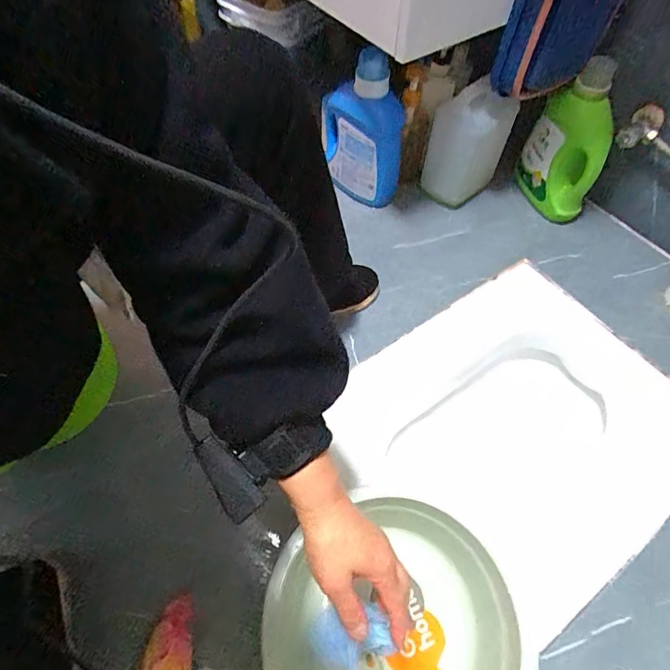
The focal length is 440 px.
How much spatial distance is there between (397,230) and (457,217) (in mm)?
130

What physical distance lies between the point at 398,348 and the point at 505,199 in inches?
16.89

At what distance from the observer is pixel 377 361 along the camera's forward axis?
0.762 metres

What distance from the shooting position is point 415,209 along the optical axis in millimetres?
906

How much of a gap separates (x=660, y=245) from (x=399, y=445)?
2.236ft

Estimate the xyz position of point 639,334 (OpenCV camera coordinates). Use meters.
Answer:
(0.554, -0.001, 0.797)

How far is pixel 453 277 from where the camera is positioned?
83.2 centimetres

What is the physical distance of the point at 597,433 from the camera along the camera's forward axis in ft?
2.328

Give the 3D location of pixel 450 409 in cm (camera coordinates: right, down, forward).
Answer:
(21.1, 13.6, 79.8)

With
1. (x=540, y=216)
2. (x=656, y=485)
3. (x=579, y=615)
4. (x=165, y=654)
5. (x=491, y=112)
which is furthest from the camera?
(x=540, y=216)

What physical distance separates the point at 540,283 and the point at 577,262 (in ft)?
0.343

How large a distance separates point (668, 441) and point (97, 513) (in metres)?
0.825

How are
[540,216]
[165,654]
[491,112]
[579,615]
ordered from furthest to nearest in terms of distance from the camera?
1. [540,216]
2. [491,112]
3. [579,615]
4. [165,654]

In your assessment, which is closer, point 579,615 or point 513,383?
point 579,615

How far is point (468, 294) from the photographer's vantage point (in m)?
0.813

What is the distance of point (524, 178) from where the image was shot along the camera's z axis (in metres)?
0.949

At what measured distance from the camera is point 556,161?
0.860 metres

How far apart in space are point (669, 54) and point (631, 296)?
0.397m

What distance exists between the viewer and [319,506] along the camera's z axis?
34.7cm

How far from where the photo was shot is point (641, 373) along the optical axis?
73.7 centimetres

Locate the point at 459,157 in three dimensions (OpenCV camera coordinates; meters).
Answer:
(0.237, -0.339, 0.835)

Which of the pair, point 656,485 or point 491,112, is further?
point 491,112

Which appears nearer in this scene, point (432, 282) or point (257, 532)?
point (257, 532)
